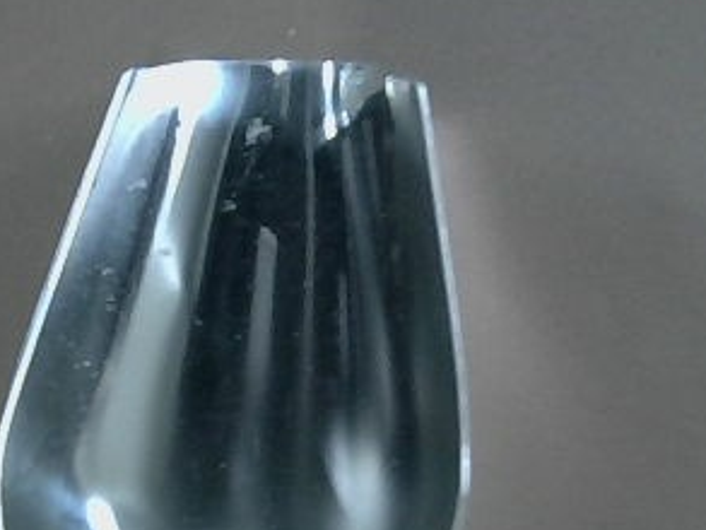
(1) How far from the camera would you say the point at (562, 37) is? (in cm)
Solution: About 26.8 centimetres.
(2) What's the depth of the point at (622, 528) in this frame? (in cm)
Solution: About 25.1 centimetres.
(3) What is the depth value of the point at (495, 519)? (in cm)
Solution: About 25.5 centimetres.
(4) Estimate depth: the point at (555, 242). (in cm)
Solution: About 26.2 centimetres.
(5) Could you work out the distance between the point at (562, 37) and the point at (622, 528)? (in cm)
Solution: About 11.4 centimetres.
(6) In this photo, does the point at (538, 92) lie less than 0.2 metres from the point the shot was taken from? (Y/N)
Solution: N.
